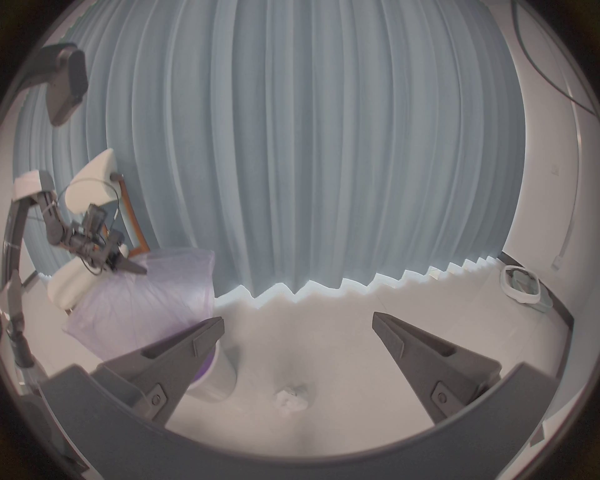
What distance is point (384, 185) from the camera at (cm)? No need to be exact. Return JSON.
=> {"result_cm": 56}
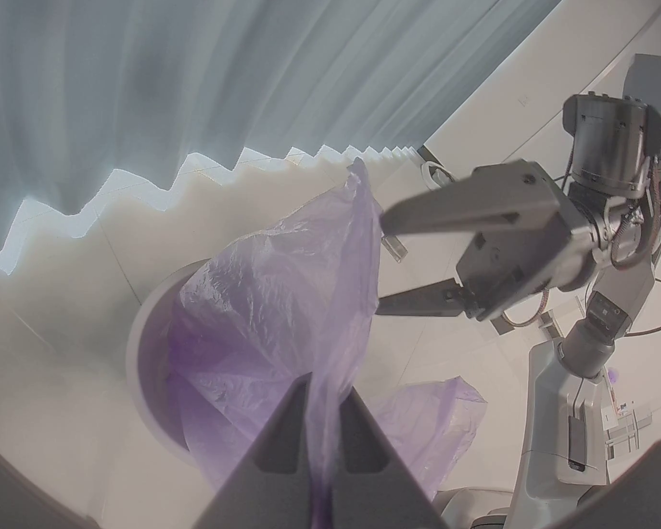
What distance is point (488, 57) from the camera at (cm)? No need to be exact. Return JSON.
=> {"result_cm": 98}
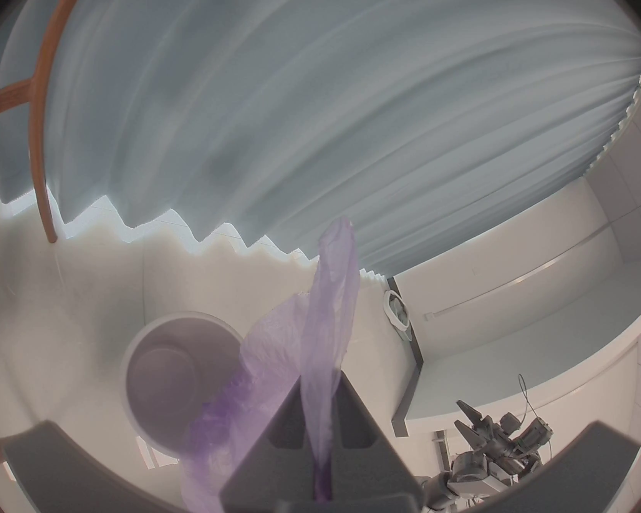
What distance is point (275, 155) from the camera at (cm)? No need to be exact. Return JSON.
=> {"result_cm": 37}
